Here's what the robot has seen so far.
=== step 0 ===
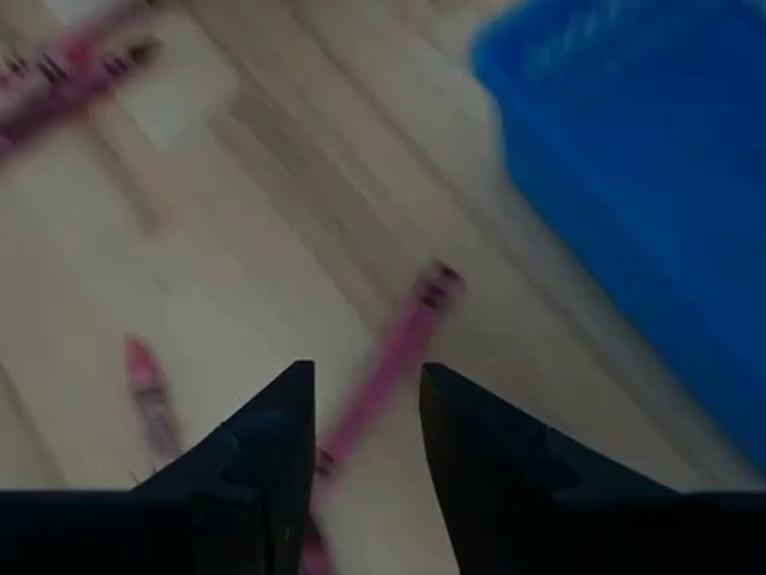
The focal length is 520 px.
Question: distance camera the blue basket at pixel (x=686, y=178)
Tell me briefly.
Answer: About 160 mm from the camera.

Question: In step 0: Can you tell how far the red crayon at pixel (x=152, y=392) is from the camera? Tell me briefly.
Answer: About 172 mm.

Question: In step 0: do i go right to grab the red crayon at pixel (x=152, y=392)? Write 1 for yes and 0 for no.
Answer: 0

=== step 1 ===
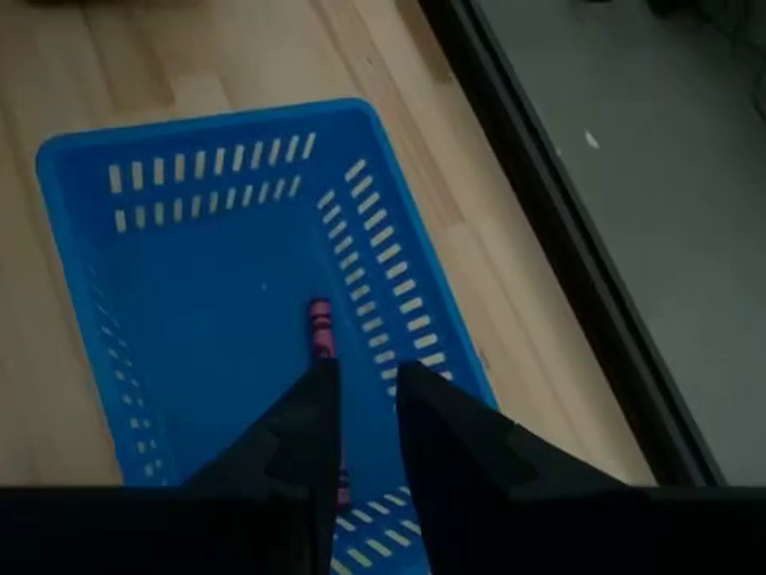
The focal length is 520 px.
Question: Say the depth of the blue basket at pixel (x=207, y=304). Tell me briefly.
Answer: About 205 mm.

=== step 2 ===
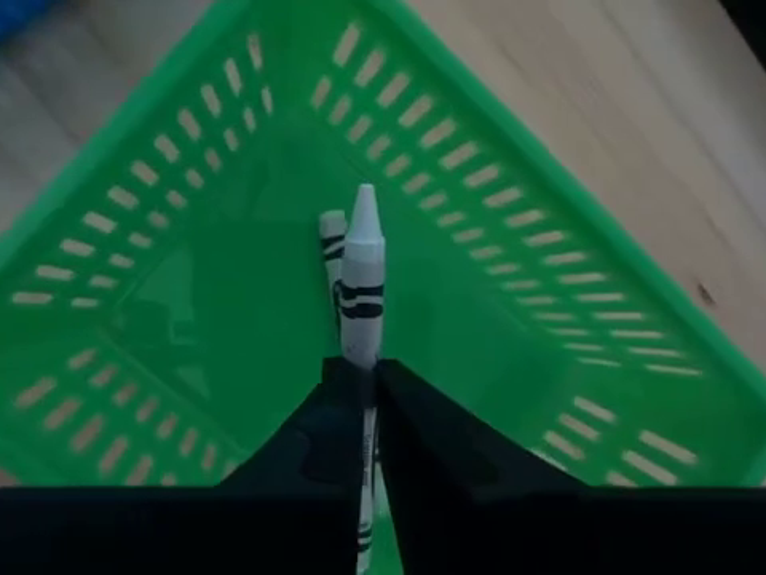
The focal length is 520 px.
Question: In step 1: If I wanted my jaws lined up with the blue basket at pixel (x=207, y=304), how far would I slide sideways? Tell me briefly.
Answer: It comes to 56 mm left.

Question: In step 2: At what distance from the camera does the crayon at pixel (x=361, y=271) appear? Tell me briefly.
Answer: Approximately 99 mm.

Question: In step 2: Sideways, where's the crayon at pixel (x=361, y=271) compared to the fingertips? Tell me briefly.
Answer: 3 mm left, more or less.

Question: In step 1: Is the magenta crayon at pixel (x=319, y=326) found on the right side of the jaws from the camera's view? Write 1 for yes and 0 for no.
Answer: 0

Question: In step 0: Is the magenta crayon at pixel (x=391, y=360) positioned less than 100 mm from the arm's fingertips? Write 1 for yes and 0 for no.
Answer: 1

